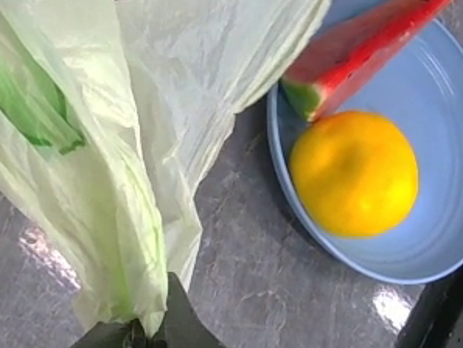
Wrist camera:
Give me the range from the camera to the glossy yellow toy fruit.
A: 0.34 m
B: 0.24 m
A
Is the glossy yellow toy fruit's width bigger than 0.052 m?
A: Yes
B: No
A
